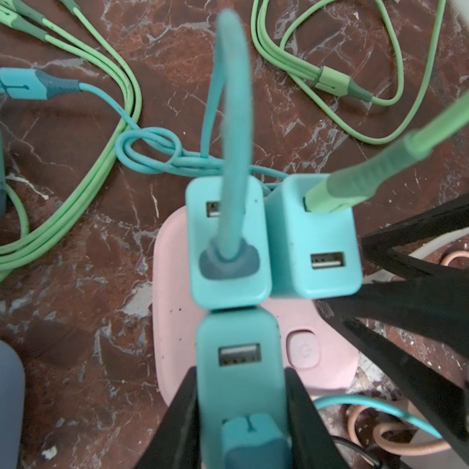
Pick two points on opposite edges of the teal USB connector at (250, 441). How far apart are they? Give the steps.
True size ~ 1.7 cm
Opposite edges: (222, 441), (290, 441)
Apparent size = 290 - 222 = 68 px
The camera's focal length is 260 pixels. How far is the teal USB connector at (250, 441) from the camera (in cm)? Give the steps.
Distance = focal length * true size / apparent size = 260 * 1.7 / 68 = 6.5 cm
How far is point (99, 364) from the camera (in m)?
0.14
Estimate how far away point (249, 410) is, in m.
0.07
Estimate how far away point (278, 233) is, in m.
0.09
